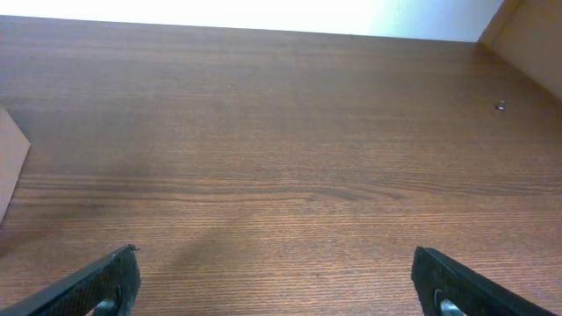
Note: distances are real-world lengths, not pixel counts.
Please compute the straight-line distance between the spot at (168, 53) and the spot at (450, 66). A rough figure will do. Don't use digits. fifty-two centimetres
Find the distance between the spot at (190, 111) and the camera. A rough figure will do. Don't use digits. thirty-six centimetres
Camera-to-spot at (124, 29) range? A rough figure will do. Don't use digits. fifty-two centimetres
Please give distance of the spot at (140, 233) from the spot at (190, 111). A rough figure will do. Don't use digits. seventeen centimetres
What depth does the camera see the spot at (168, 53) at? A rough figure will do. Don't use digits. forty-seven centimetres
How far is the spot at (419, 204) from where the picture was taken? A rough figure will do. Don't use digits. twenty-nine centimetres
